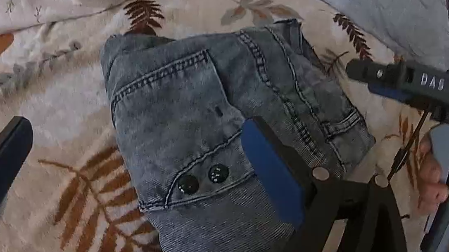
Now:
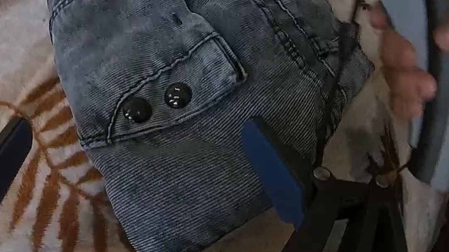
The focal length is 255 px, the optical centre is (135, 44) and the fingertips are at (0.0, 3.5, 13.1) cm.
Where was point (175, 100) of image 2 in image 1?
[216, 177]
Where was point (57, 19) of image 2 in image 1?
[120, 103]
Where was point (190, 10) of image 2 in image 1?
[229, 103]
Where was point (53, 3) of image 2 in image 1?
[115, 87]
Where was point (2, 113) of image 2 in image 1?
[63, 175]
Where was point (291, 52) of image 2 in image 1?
[305, 138]
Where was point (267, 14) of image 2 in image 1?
[289, 108]
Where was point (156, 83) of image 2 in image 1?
[202, 164]
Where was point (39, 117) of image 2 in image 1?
[98, 181]
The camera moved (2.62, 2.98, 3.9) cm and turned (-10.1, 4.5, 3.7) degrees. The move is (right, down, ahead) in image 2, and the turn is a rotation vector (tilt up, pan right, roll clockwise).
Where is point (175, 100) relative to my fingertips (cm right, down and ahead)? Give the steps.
Same point in image 1: (216, 177)
Lens distortion: too large to triangulate
Depth by eye ≈ 12.1 cm
Right of the camera = (x - centre x) * depth / focal length = (175 - 135) * 12.1 / 255 = 1.9 cm
Down from the camera = (y - centre y) * depth / focal length = (100 - 44) * 12.1 / 255 = 2.7 cm
Offset = (right, down, depth) - fingertips = (1.9, 2.7, 12.1) - (0.0, 3.5, 13.1) = (1.9, -0.8, -1.0) cm
Would the fingertips close on that exact spot? yes
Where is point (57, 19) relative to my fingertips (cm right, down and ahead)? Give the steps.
Same point in image 1: (120, 103)
Lens distortion: small
With the camera's turn undone = (120, 103) rotated by (10.1, -4.5, -3.7) degrees = (103, 59)
Disparity in x = 103 - 57 = 46 px
Pixels from centre = 103 - 135 = -32 px
Depth = (focal length * move right - pixels from centre * move ahead) / disparity = (255 * 2.62 - (-32) * 3.9) / 46 = (668.1 - (-124.8)) / 46 = 792.9 / 46 = 17.2 cm
Right of the camera ≈ -5.4 cm
Down from the camera ≈ -1.8 cm
Offset = (right, down, depth) - fingertips = (-5.4, -1.8, 17.2) - (0.0, 3.5, 13.1) = (-5.4, -5.3, 4.1) cm
Would the fingertips close on that exact spot? no
